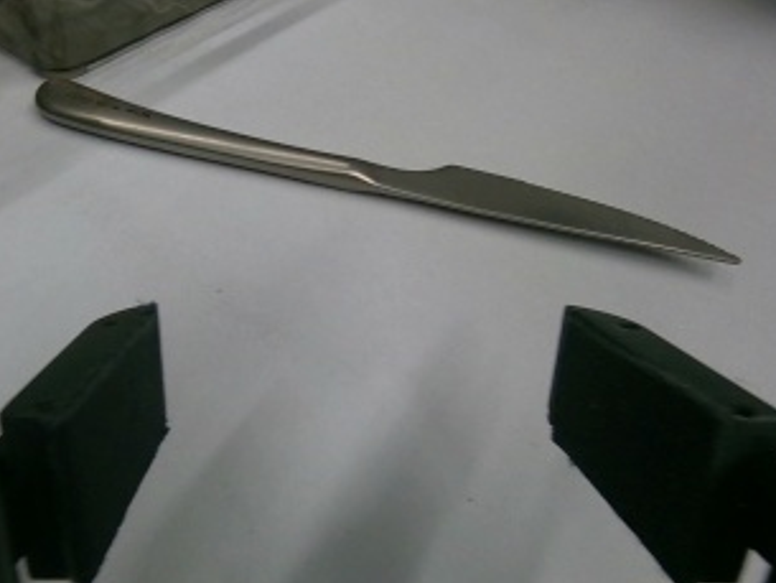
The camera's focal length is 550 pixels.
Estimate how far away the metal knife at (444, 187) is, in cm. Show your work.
Real span ≈ 22.6 cm
Edge pixels: (35, 98), (719, 248)
Span in pixels = √((719 − 35)² + (248 − 98)²) = 700 px
Depth = focal length × real span / span in pixels = 550 × 22.6 / 700 = 17.8 cm
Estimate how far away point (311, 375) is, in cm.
14.0
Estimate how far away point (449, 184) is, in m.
0.182
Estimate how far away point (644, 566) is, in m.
0.123
